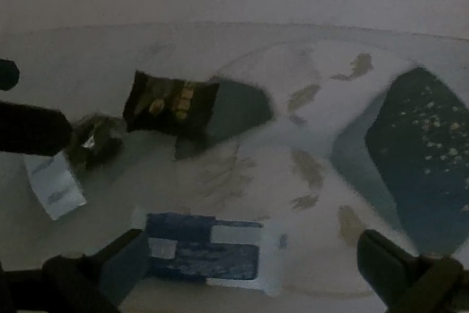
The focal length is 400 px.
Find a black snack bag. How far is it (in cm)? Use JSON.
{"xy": [169, 106], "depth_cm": 28.6}
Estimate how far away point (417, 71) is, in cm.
34.3
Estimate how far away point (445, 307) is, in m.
0.070
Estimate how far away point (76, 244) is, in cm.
25.1
